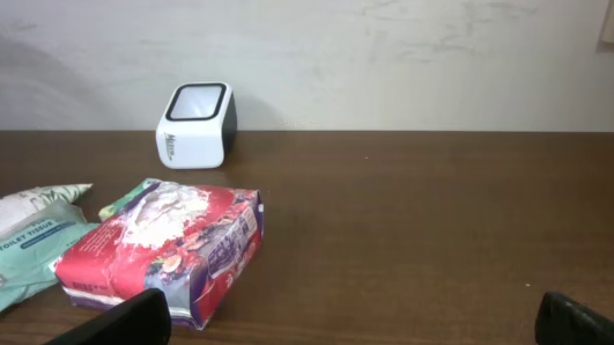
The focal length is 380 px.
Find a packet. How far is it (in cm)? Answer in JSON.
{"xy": [36, 239], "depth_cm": 32.5}
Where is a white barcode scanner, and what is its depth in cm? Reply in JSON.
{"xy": [198, 125], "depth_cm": 50.2}
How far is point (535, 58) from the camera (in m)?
0.562
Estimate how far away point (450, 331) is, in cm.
28.6
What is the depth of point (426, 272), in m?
0.342
